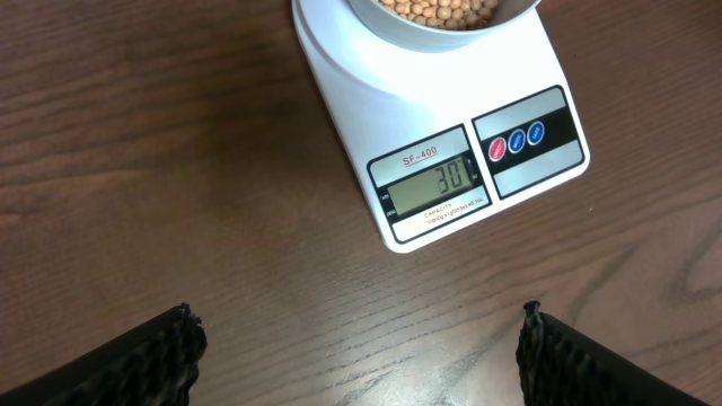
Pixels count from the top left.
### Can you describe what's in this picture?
A white digital kitchen scale holding a bowl of small round tan pieces sits on a dark wood-grain surface, with two black gripper fingers at the bottom edge.

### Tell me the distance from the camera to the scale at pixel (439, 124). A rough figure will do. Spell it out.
nine inches

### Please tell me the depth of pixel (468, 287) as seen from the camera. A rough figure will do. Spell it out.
ten inches

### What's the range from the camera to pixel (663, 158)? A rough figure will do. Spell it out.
eleven inches

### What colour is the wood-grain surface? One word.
Brown

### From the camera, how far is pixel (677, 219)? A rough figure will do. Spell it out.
ten inches

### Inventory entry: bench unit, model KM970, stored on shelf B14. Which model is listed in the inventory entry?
The listed model is KM970.

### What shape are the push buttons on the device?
The buttons are oval.

